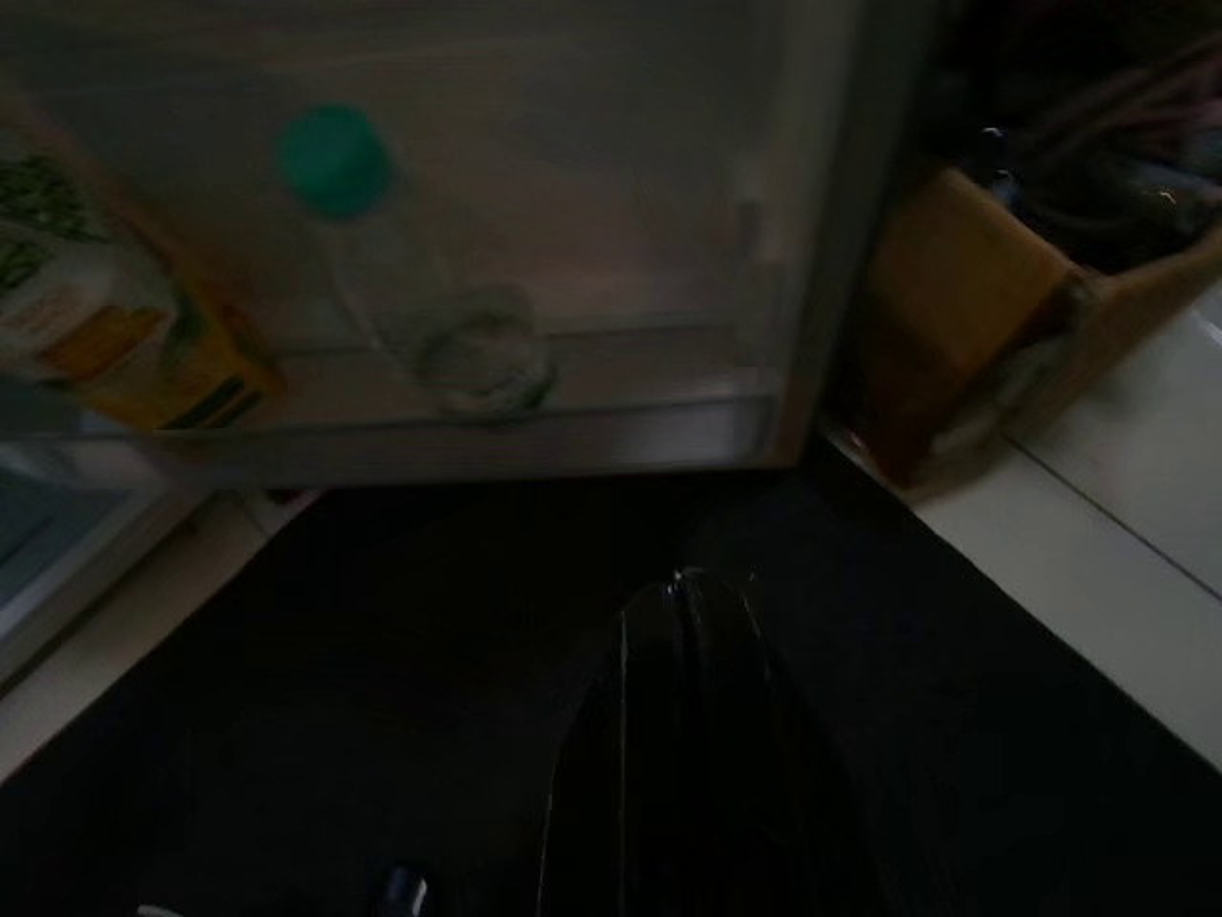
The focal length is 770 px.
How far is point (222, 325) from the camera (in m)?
0.382
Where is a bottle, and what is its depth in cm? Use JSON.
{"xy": [405, 249], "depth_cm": 25.0}
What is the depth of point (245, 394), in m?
0.397
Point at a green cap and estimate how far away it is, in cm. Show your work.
Pixel: (333, 163)
Edge pixels: (299, 115), (367, 207)
Apparent size = sqrt((367 - 299)**2 + (207 - 115)**2) = 114 px
True size ~ 3.4 cm
Depth = focal length * true size / apparent size = 770 * 3.4 / 114 = 23.0 cm
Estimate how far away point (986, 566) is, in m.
0.674
